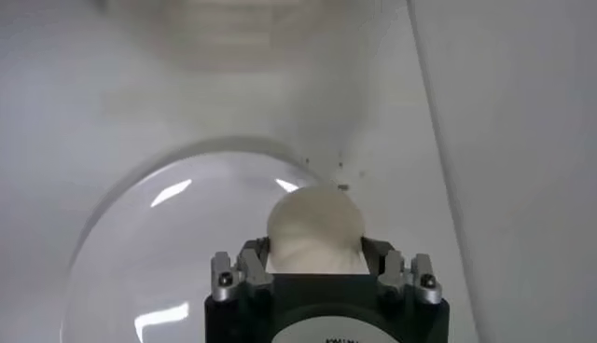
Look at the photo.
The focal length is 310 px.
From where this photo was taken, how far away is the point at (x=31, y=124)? about 33.3 cm
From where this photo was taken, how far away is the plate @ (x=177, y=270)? about 33.6 cm
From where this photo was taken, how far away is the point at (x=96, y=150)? about 34.2 cm
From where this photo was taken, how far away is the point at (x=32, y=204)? about 32.1 cm
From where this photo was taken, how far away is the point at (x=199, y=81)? about 38.0 cm
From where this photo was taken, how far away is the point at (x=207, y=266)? about 34.3 cm
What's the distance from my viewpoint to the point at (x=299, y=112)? about 40.2 cm
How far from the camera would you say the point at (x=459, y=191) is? about 41.8 cm
